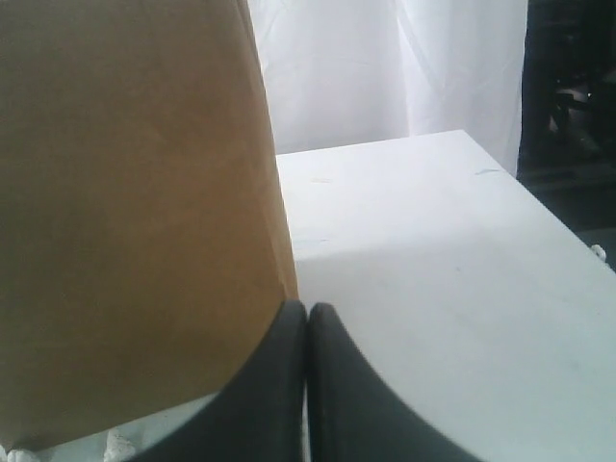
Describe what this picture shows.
A plain brown upright object stands at the left beside a smooth white surface, with a dark pointed shape rising from the bottom edge and a pale translucent sheet behind.
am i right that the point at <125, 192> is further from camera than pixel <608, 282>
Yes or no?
No
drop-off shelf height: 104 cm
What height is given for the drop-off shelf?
The drop-off shelf height is given as 104 cm.
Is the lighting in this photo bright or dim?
The lighting is bright, with the pale surface looking almost washed out.
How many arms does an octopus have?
An octopus has eight arms.
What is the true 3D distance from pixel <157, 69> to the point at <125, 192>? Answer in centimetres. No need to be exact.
7 centimetres
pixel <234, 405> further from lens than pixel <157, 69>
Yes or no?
No
